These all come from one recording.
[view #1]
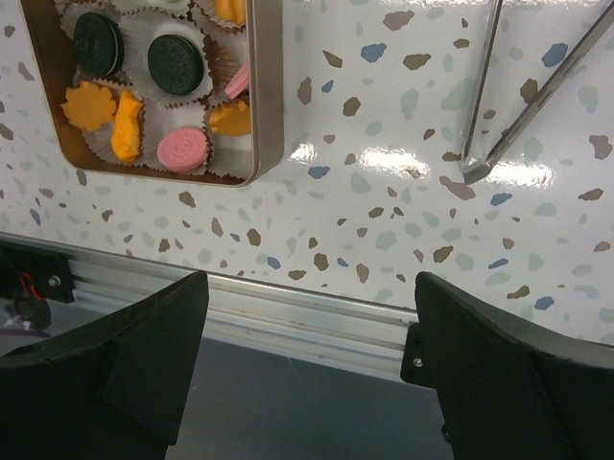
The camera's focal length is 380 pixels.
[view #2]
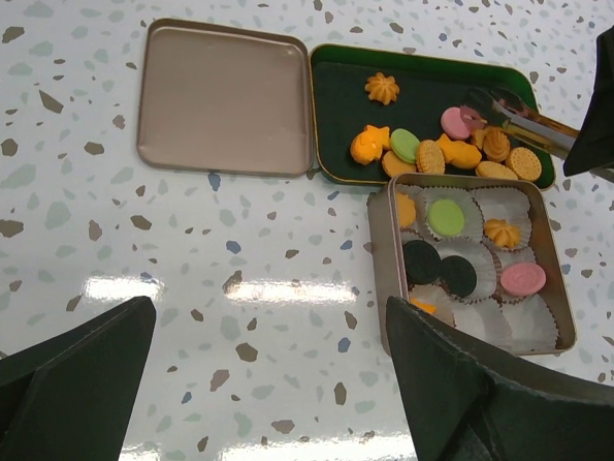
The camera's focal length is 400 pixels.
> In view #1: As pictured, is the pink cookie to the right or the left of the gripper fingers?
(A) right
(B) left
B
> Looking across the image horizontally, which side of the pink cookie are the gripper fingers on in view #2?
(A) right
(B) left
B
